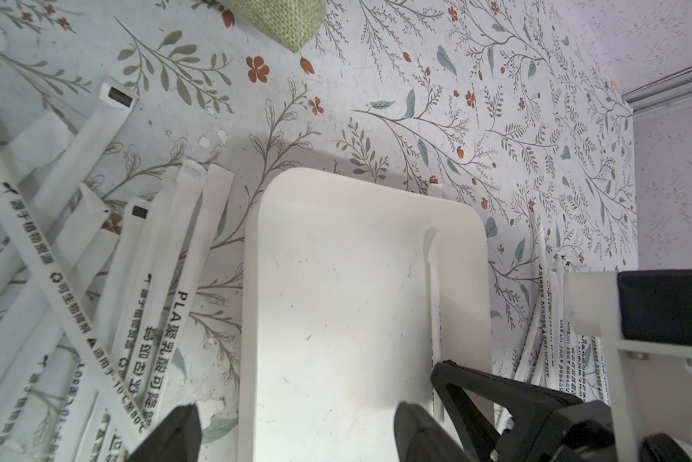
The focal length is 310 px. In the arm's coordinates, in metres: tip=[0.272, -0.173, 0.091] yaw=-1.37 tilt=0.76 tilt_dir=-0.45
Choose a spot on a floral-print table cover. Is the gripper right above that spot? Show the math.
Floral-print table cover: at (444, 81)
Where the gripper would land: (229, 362)
Offset right in the image ≈ 0.201 m
Offset up in the image ≈ 0.218 m
Image right, in the arm's axes = (cos(yaw), sin(yaw)) = (cos(-1.37), sin(-1.37)) = (0.199, -0.980)
Image up, in the arm's axes = (-sin(yaw), cos(yaw)) = (0.980, 0.199)
Move = offset right * image right + offset up * image up = 0.201 * (0.199, -0.980) + 0.218 * (0.980, 0.199) = (0.254, -0.154) m
New position = tip + move = (0.272, -0.173) + (0.254, -0.154) = (0.526, -0.327) m
Length of the move = sqrt(0.254^2 + (-0.154)^2) = 0.297 m
Lined up (within 0.02 m)? 0.297 >= 0.02, so no
